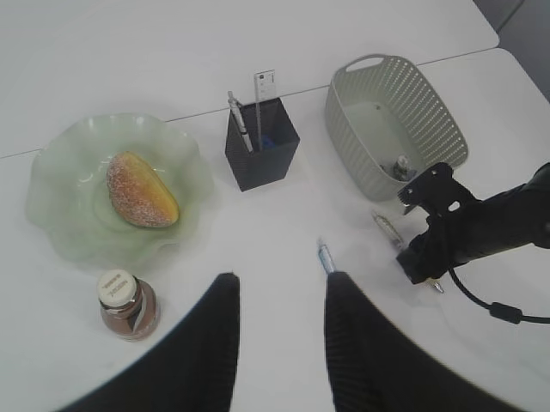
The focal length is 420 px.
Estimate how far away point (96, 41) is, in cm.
70.9
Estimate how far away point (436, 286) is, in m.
0.608
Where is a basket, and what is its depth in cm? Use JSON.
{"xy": [384, 112], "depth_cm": 74.3}
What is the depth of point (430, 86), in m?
0.667
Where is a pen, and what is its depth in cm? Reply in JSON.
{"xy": [232, 100], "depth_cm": 53.4}
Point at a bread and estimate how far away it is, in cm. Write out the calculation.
Position in the image: (142, 199)
Edge pixels: (112, 160), (161, 227)
Apparent size = √((161 − 112)² + (227 − 160)²) = 83 px
Physical size ≈ 10.9 cm
Depth = focal length × physical size / apparent size = 420 × 10.9 / 83 = 55.2 cm
